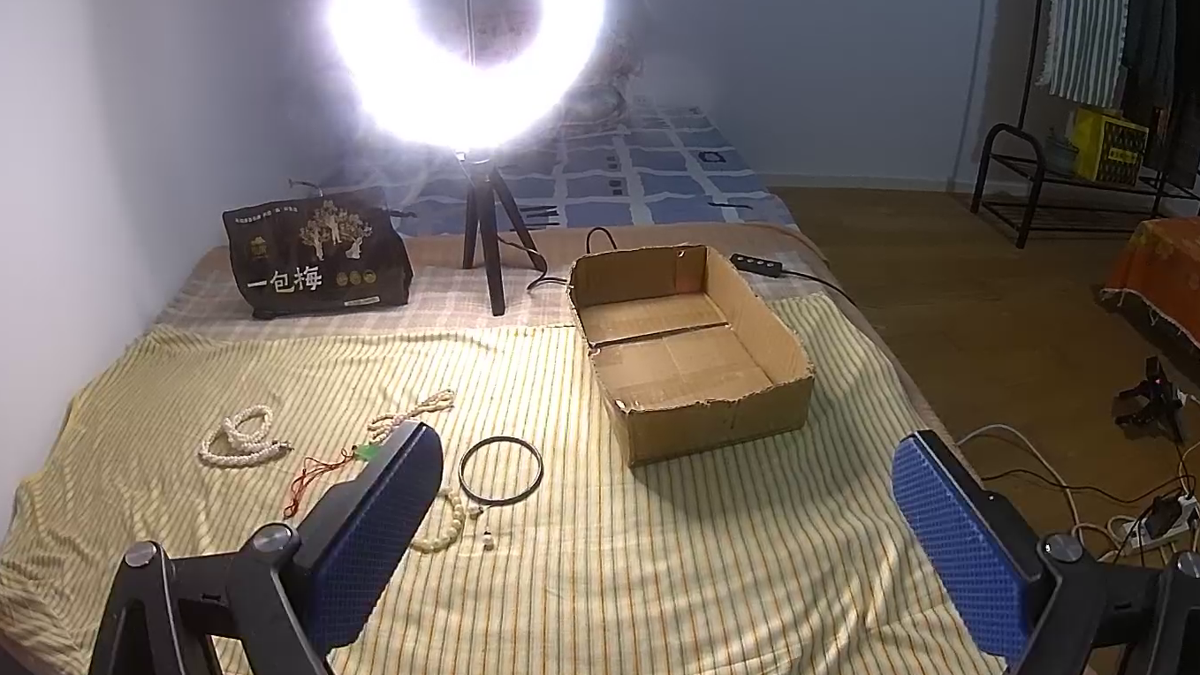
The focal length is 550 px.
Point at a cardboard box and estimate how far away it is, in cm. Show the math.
Pixel: (695, 364)
Endpoints: (593, 364), (782, 322)
Apparent span = sqrt((782 - 593)^2 + (364 - 322)^2) = 194 px
True span: about 18.8 cm
Depth = focal length * true span / apparent span = 550 * 18.8 / 194 = 53.3 cm
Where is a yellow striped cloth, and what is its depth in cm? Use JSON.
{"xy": [720, 624], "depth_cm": 29.5}
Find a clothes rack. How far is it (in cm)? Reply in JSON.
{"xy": [1089, 221], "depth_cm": 188.3}
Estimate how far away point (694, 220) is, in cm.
89.5
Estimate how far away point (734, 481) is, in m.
0.404
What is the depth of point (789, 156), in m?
2.006
